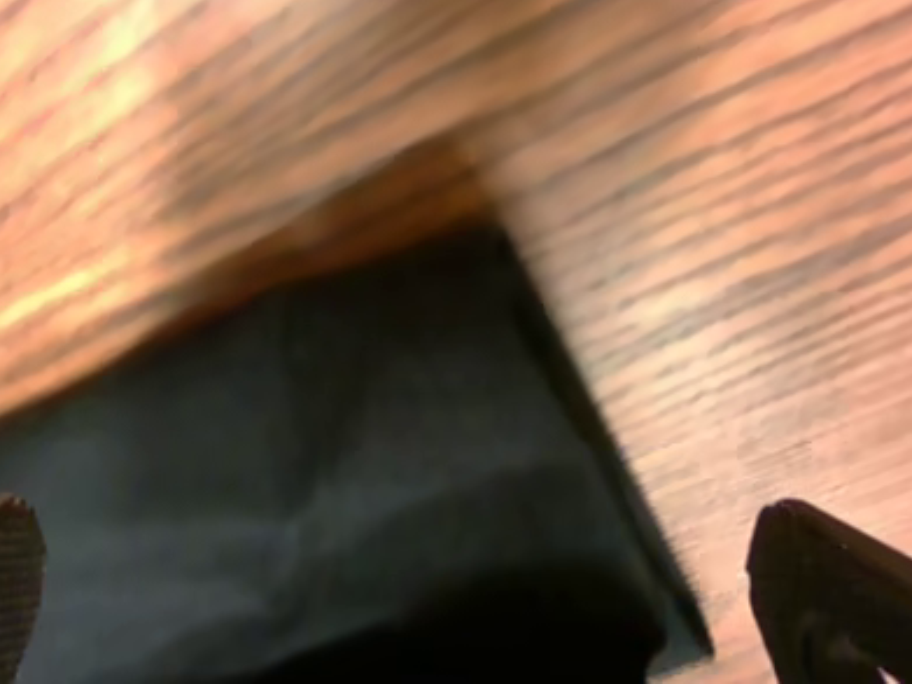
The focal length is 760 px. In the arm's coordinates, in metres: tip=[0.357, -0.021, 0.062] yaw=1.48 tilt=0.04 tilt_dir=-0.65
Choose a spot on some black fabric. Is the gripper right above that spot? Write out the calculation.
Black fabric: at (332, 493)
Going straight down, the gripper lands at: (402, 281)
Offset right in the picture: about -0.017 m
Offset up in the picture: about -0.059 m
Picture right, in the arm's axes = (cos(yaw), sin(yaw)) = (cos(1.48), sin(1.48)) = (0.091, 0.996)
Picture up, in the arm's axes = (-sin(yaw), cos(yaw)) = (-0.996, 0.091)
Move = offset right * picture right + offset up * picture up = -0.017 * (0.091, 0.996) + (-0.059) * (-0.996, 0.091) = (0.057, -0.022) m
Goal = tip + move = (0.357, -0.021) + (0.057, -0.022) = (0.414, -0.043) m
Length of the move = sqrt(0.057^2 + (-0.022)^2) = 0.061 m
Lined up (within 0.02 m)? 0.061 >= 0.02, so no
